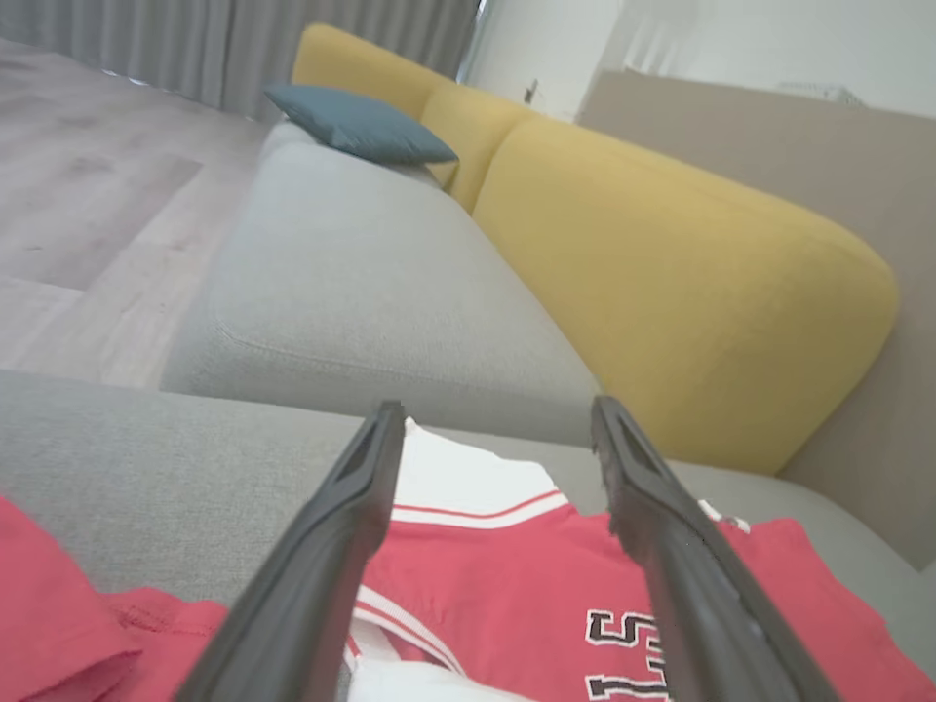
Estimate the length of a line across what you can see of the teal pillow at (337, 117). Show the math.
Real span ≈ 64.1 cm
Opposite edges: (265, 94), (456, 157)
Span in the image = √((456 - 265)² + (157 - 94)²) = 201 px
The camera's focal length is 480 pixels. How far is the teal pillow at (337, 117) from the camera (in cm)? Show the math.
Distance from the camera = focal length × real span / span in the image = 480 × 64.1 / 201 = 153.1 cm
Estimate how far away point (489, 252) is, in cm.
109.2
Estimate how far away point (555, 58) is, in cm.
195.6
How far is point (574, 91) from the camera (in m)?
1.75
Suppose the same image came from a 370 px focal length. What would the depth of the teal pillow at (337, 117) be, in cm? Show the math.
Distance from the camera = focal length × real span / span in the image = 370 × 64.1 / 201 = 118.0 cm
